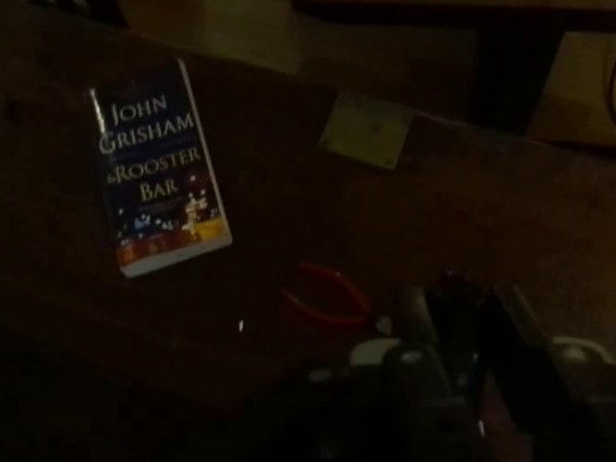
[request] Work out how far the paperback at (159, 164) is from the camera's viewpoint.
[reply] around 61.7 cm
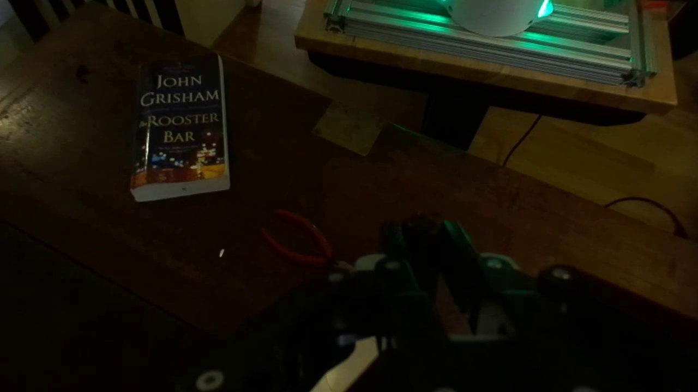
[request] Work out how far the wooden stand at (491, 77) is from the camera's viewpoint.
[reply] around 63.3 cm
